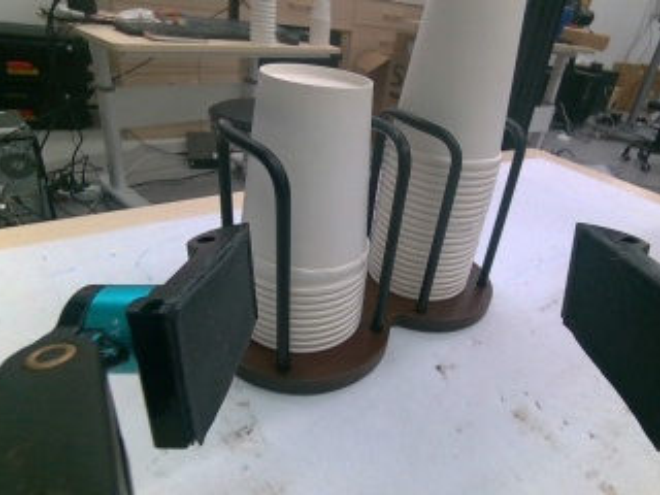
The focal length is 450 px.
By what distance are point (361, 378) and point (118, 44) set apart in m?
1.22

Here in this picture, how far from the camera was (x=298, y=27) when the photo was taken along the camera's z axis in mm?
1850

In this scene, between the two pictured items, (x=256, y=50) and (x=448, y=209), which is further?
(x=256, y=50)

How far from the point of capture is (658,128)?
309.8 centimetres

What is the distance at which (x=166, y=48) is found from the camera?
1.23m

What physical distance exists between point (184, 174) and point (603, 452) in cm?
208.3

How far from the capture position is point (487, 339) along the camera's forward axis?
0.29 m

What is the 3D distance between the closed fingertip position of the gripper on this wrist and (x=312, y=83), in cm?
11.7

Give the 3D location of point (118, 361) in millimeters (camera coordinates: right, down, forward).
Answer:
(-35, 19, 78)

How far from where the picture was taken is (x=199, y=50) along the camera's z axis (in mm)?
1295

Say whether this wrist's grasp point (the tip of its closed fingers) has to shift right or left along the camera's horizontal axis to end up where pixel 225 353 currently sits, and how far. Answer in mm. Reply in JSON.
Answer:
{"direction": "left", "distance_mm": 40}

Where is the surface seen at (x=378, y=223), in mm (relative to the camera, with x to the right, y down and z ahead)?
(33, -16, 301)

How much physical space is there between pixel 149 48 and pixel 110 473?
4.426ft

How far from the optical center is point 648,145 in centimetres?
309.5

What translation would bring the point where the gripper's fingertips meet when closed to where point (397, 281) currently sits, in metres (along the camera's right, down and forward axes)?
(0.026, 0.016, 0.192)

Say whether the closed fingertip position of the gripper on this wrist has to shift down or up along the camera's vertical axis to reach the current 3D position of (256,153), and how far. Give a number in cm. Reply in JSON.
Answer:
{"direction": "up", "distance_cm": 4.8}

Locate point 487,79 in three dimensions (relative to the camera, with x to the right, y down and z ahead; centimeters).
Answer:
(8.4, -9.0, 23.1)

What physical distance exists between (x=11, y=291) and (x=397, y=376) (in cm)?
24.7

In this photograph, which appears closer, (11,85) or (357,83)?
(357,83)

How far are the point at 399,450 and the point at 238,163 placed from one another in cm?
207.2

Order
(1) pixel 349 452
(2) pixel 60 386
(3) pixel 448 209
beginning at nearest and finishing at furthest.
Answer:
1. (2) pixel 60 386
2. (1) pixel 349 452
3. (3) pixel 448 209

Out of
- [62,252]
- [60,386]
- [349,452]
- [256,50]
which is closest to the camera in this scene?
[60,386]

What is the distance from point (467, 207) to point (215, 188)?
1.84 m

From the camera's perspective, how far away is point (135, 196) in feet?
5.70

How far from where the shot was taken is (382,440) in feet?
0.72

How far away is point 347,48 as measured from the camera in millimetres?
2595

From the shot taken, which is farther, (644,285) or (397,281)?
(397,281)
